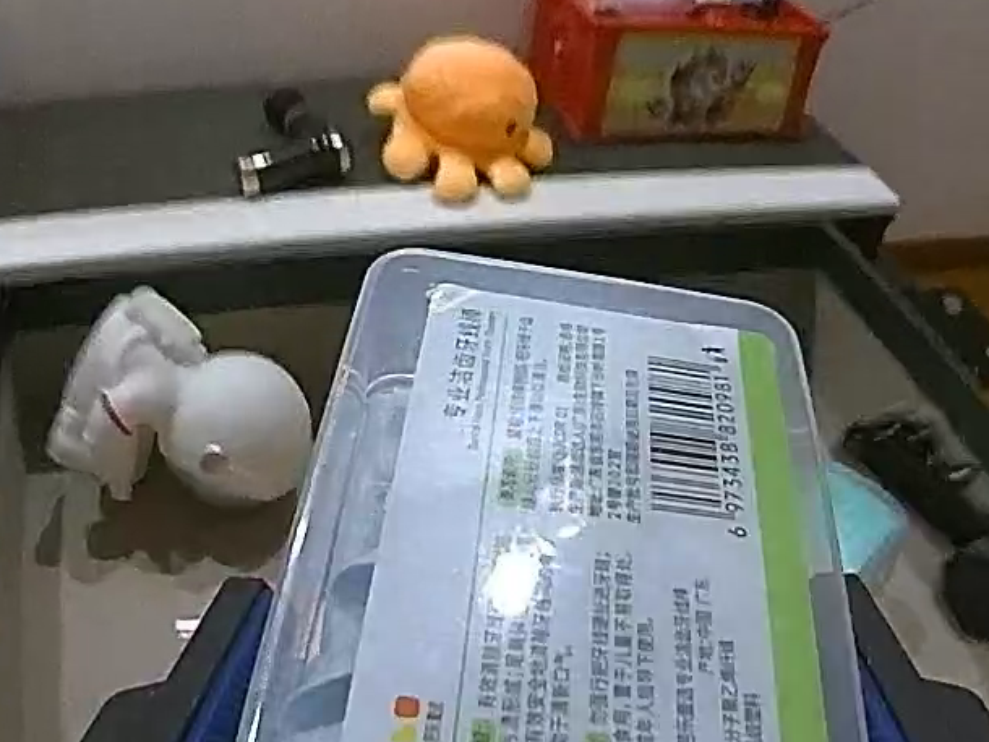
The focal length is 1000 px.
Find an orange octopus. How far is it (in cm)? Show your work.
Location: (464, 112)
Opposite edges: (381, 145), (539, 100)
Apparent span = √((539 − 381)² + (145 − 100)²) = 164 px
Physical span ≈ 17.5 cm
Depth = focal length × physical span / apparent span = 1000 × 17.5 / 164 = 106.7 cm
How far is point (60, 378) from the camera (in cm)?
27.6
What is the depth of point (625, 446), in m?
0.111
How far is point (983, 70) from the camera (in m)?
1.594
